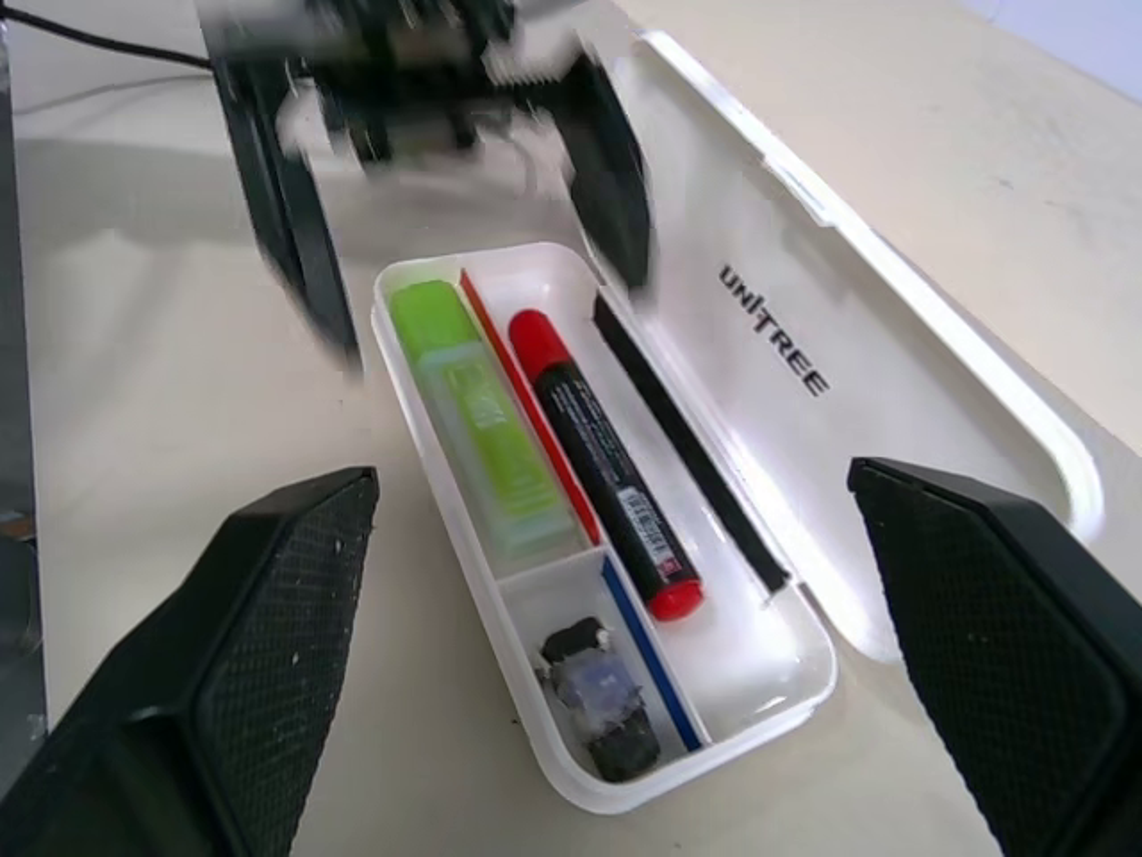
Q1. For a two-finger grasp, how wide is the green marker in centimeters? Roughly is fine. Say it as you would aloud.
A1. Three centimetres

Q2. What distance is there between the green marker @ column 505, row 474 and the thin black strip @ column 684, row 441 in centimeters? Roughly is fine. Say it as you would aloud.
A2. Seven centimetres

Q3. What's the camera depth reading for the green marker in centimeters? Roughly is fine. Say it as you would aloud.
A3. Twenty-two centimetres

